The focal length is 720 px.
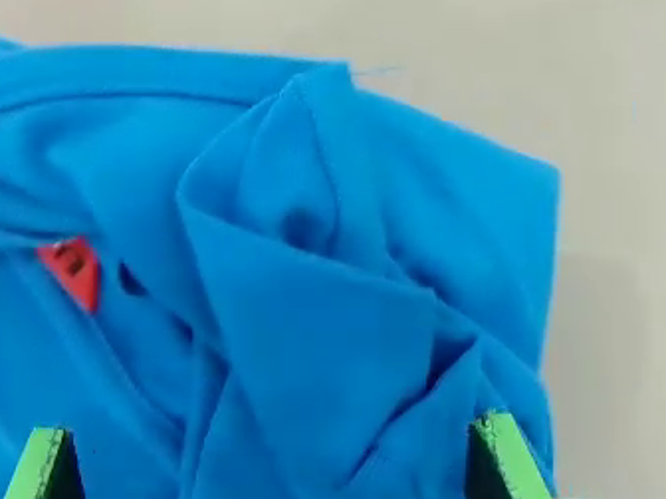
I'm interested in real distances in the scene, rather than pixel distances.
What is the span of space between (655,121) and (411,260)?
0.15 meters

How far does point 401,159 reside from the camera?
0.506 ft

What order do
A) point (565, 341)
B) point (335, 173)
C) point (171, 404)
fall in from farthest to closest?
point (565, 341) → point (171, 404) → point (335, 173)

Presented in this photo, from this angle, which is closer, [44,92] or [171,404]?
[44,92]

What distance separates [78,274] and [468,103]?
152mm

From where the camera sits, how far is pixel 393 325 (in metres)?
0.14

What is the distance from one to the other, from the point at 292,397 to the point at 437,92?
0.15 m

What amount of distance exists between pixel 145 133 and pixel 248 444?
0.07 metres

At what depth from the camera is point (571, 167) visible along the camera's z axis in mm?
249

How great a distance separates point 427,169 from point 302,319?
0.146ft

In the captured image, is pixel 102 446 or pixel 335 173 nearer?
pixel 335 173

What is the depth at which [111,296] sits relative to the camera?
6.46 inches

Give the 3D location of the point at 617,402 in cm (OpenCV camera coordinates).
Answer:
(10.4, 5.6, 24.6)

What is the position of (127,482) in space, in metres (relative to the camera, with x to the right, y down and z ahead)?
(-0.051, 0.059, 0.169)

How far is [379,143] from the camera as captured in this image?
0.15 meters

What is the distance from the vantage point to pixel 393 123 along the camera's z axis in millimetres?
154

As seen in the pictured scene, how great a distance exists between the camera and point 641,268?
0.811ft

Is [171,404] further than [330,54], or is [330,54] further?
[330,54]

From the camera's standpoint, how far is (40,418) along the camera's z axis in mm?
168

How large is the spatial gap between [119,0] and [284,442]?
0.19 meters

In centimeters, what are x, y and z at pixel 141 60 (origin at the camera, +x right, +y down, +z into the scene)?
(-3.9, -3.9, 14.2)

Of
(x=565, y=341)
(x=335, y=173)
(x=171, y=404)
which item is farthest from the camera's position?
(x=565, y=341)

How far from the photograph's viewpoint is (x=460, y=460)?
0.481ft
